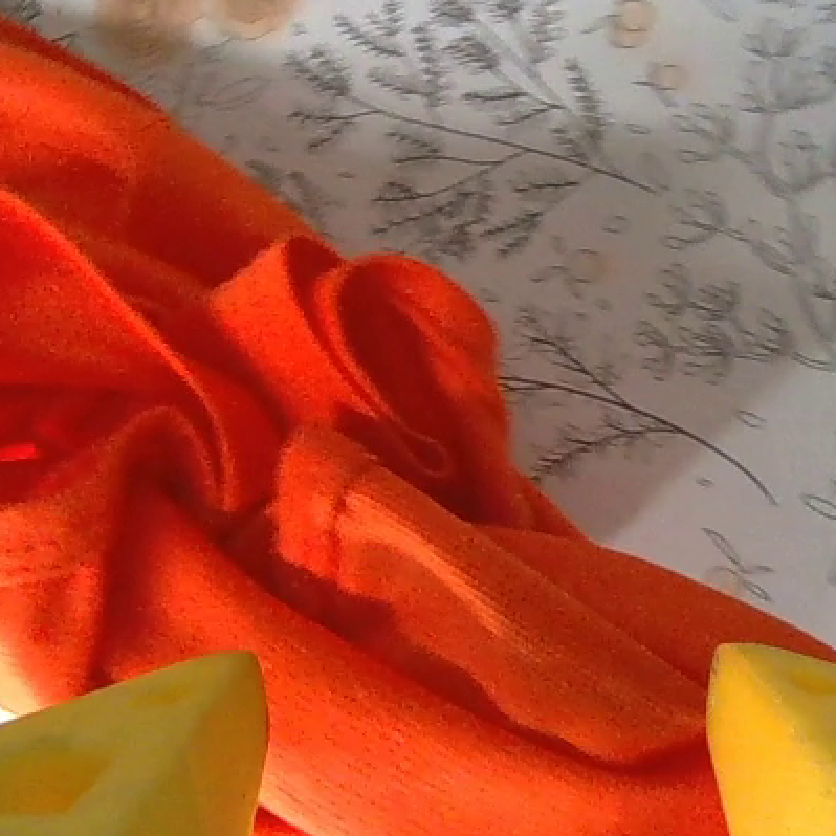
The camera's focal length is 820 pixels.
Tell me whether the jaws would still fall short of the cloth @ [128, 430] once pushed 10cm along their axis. no
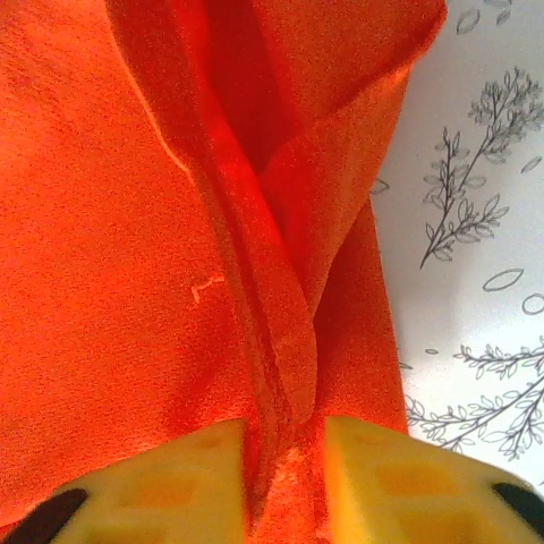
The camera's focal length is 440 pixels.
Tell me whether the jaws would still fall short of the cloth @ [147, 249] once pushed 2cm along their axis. yes
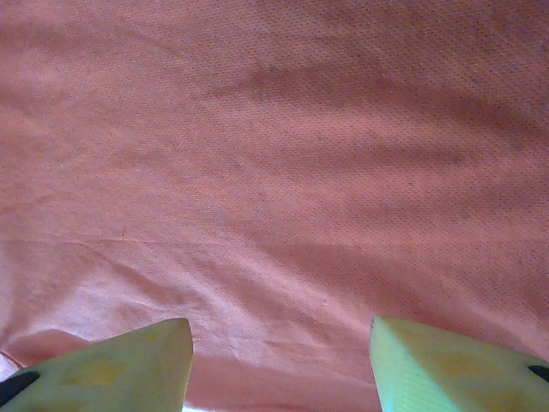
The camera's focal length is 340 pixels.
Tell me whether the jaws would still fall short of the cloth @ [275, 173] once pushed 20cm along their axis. no
